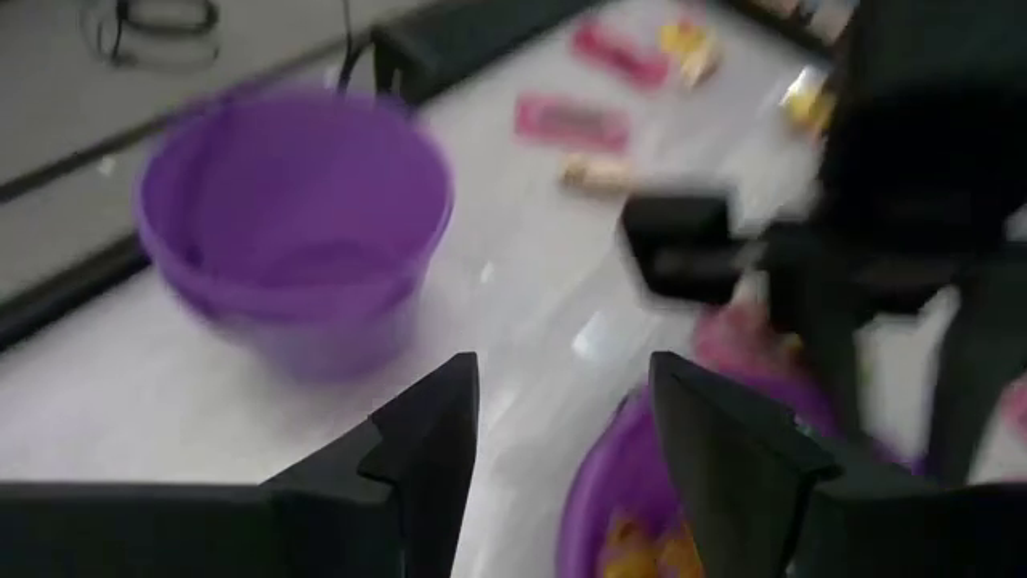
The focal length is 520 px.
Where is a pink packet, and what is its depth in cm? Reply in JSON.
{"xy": [557, 121], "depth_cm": 49.0}
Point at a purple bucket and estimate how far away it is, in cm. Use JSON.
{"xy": [297, 193], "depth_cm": 32.7}
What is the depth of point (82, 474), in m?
0.269
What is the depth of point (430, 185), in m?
0.288
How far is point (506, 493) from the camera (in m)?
0.302
